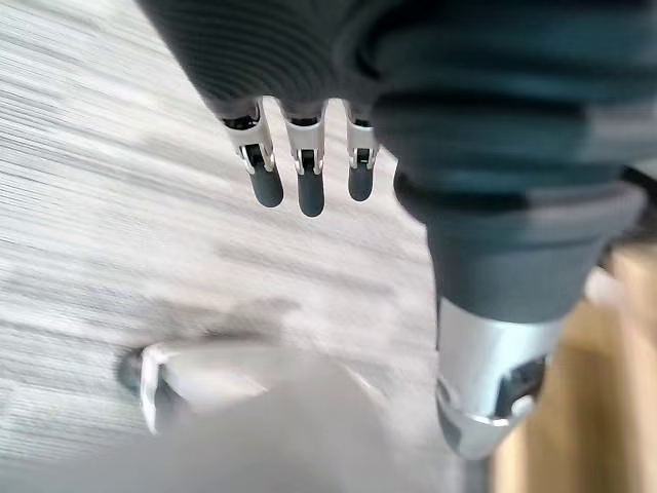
(1) The surface at (42, 273) is how far from the camera? (Unit: m)
Solution: 0.427 m
(2) please estimate depth for the surface at (623, 120)
(Unit: m)
Solution: 0.042 m
(3) Compute the depth of the surface at (493, 448) in camera coordinates. (Unit: m)
Solution: 0.085 m
(4) From where this photo was taken, how far away is the surface at (621, 15)? (Unit: m)
Solution: 0.036 m
